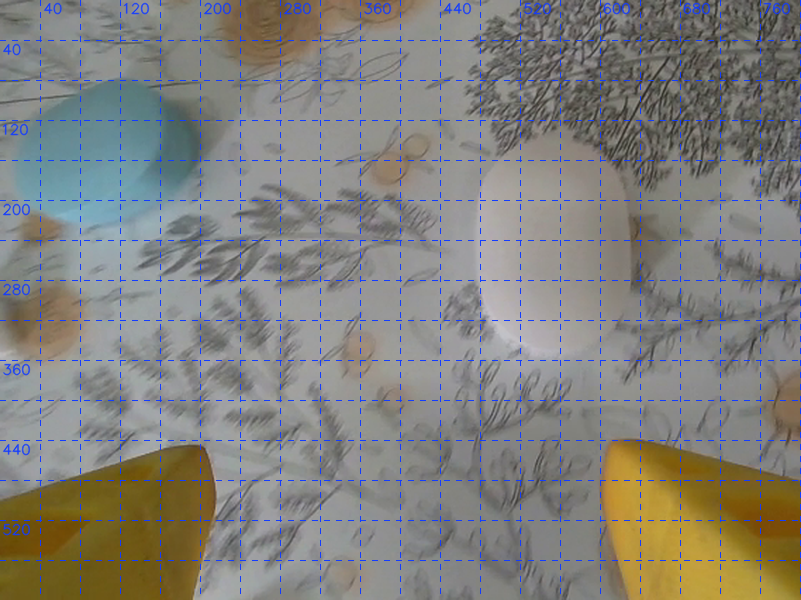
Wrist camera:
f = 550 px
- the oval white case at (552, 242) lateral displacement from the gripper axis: Right: 3.9 cm.
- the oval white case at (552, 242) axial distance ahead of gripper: 6.4 cm.
